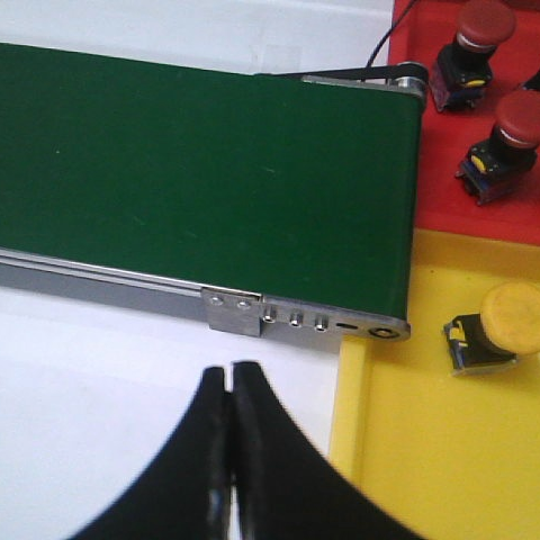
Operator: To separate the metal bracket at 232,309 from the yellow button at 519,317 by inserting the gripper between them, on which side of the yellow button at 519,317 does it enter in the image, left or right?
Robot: left
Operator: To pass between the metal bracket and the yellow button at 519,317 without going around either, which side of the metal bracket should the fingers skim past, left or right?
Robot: right
